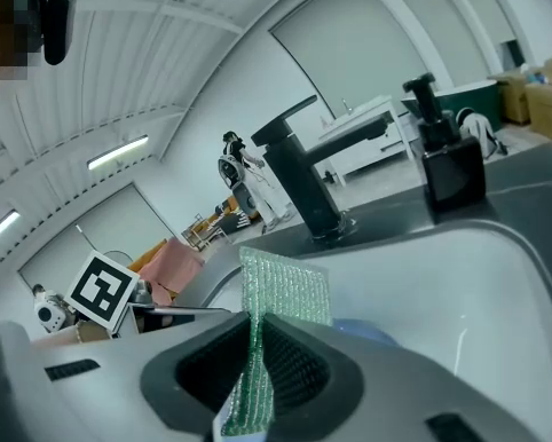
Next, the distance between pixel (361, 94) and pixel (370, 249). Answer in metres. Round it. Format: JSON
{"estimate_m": 2.76}
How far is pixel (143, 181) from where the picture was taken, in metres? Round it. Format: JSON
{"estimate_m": 3.61}
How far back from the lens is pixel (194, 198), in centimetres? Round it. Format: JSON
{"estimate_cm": 440}
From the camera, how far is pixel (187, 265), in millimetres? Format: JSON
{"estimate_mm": 1276}
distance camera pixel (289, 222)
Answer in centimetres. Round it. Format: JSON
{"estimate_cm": 237}
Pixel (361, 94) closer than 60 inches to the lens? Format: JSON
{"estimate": false}
